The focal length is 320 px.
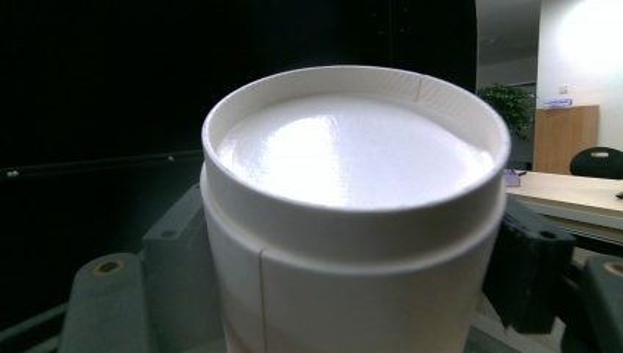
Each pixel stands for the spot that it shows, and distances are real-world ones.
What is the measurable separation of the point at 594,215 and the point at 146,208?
64.04 inches

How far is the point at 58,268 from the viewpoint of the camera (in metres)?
1.109

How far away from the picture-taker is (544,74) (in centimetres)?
411.9

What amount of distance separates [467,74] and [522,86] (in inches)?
158.12

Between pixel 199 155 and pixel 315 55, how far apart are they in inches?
24.61

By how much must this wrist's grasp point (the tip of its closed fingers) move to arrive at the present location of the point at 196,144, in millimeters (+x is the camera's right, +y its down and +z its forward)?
(-456, -133, 1134)

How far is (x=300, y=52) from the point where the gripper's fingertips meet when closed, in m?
1.297

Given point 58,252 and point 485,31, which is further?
point 485,31

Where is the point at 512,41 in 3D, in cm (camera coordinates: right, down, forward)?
(284.3, -190.1, 445.5)

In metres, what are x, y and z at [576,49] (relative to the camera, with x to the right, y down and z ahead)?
(3.147, -1.506, 3.738)

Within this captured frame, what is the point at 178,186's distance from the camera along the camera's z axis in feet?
4.074

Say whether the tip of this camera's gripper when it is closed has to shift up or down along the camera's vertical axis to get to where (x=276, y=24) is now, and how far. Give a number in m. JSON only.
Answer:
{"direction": "up", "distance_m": 0.605}

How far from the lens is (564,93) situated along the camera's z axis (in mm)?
3872

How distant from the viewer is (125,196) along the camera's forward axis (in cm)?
116.7

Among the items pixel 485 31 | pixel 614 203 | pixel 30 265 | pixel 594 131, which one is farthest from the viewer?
pixel 485 31

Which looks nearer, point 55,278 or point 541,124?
point 55,278

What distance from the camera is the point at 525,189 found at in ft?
4.943

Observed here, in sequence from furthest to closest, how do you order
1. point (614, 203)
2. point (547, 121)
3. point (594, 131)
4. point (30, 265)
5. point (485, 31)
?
point (485, 31) > point (547, 121) > point (594, 131) > point (614, 203) > point (30, 265)

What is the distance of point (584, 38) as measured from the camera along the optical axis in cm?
365.9

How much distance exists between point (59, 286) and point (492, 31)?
532.1 cm

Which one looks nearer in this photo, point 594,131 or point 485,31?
point 594,131

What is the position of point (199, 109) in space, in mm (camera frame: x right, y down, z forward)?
(-427, -258, 1221)

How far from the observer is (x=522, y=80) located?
438.2 cm

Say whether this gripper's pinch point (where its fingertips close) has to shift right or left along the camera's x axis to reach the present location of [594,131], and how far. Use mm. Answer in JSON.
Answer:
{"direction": "right", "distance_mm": 3172}

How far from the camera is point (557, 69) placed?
3959 millimetres

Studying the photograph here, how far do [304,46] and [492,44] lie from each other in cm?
452.9

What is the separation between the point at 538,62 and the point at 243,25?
4.524 meters
